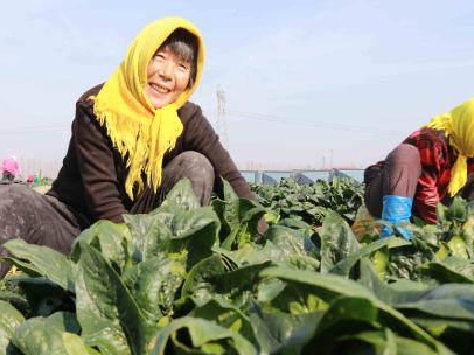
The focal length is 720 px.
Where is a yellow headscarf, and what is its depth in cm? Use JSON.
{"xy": [140, 113], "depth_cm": 217.8}
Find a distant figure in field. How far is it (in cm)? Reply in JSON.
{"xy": [444, 166], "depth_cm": 277.5}
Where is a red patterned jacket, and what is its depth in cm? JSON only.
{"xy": [443, 173], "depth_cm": 279.5}
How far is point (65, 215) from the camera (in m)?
2.252
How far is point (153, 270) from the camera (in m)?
1.208
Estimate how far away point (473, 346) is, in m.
0.978
